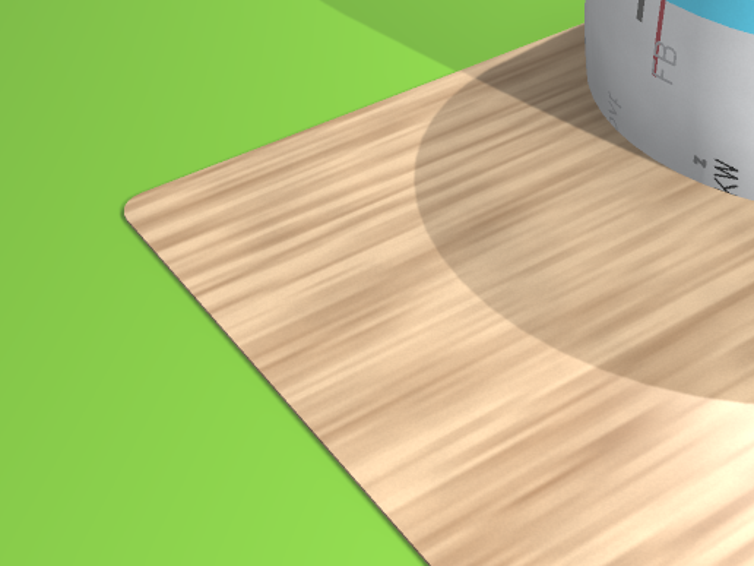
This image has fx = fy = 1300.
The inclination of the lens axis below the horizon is 41°.
